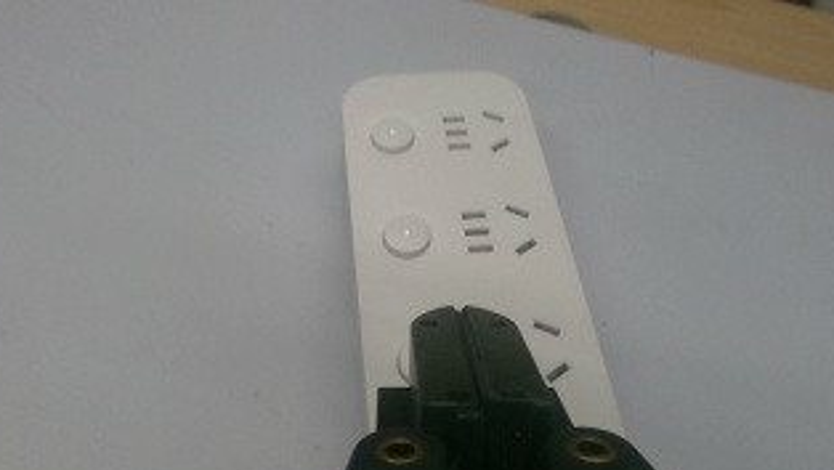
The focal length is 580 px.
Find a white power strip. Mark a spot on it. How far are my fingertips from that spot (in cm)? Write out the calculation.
Where the fingertips would meet: pixel (440, 352), depth: about 11.2 cm
White power strip: pixel (458, 200), depth: about 19.2 cm
Forward = object depth - fingertip depth = 19.2 - 11.2 = 8.0 cm
Right of the fingertips: about 1.2 cm
Down from the fingertips: about -4.6 cm
Distance = sqrt(forward^2 + right^2 + down^2) = sqrt(8.0^2 + 1.2^2 + (-4.6)^2) = 9.3 cm
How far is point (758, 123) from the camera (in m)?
0.260
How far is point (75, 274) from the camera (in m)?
0.210
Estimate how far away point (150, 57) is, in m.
0.267
